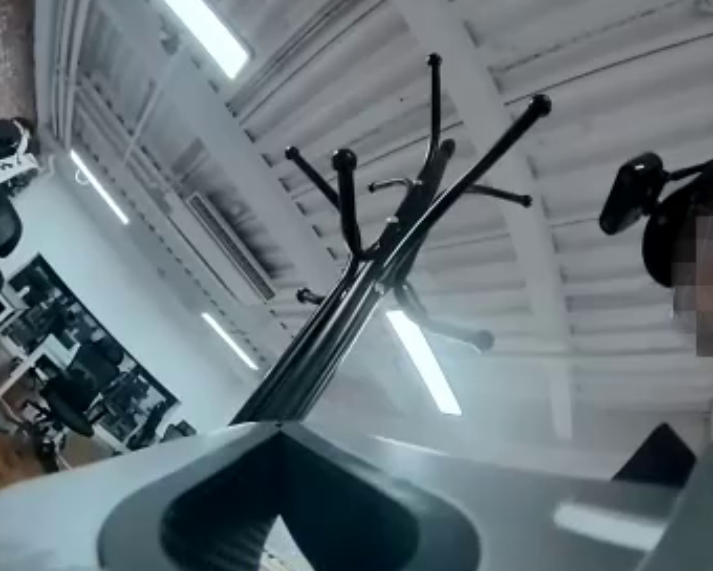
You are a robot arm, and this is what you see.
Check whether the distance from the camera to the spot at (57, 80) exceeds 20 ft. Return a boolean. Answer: False
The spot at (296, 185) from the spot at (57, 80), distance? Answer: Approx. 10.0 ft
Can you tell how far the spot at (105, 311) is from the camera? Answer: Approx. 12.7 ft
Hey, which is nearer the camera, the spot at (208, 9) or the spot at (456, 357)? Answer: The spot at (208, 9)
